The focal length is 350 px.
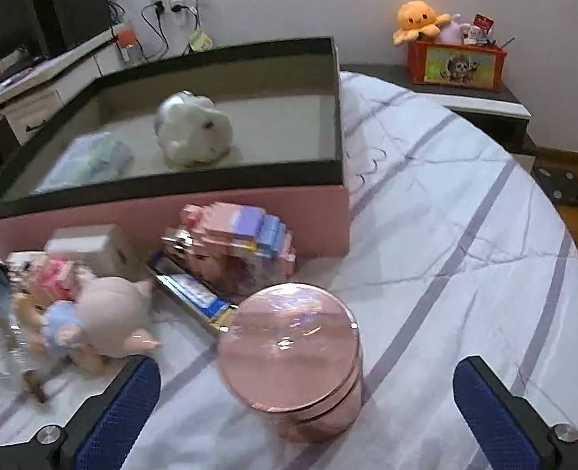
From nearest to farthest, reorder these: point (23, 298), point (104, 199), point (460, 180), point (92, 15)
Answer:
point (23, 298) → point (104, 199) → point (460, 180) → point (92, 15)

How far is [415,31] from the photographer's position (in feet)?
3.200

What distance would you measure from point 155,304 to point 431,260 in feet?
0.494

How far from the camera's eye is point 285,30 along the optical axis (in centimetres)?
120.3

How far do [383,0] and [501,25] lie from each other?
47.8 cm

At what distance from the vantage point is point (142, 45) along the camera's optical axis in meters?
1.261

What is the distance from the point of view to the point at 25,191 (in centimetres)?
25.6

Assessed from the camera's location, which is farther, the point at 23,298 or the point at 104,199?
the point at 104,199

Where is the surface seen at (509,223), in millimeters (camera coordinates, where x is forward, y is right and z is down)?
(188, 134, -9)

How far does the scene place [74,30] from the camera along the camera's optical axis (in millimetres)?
952

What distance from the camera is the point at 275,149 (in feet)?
0.880

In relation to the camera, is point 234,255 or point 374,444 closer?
point 374,444

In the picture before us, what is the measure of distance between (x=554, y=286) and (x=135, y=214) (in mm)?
231

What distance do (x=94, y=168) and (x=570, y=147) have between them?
1.886m

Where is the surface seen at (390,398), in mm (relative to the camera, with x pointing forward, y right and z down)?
(130, 41, 66)

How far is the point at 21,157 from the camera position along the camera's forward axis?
251 mm

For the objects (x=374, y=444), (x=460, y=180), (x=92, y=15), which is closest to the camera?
(x=374, y=444)

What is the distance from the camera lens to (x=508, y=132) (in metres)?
0.983

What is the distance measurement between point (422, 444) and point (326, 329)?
0.217 ft

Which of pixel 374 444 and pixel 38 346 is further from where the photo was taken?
pixel 38 346

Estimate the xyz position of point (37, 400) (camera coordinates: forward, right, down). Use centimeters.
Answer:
(13.9, -13.7, 8.5)

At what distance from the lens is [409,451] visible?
112 millimetres

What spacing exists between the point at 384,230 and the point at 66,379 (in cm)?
19.7
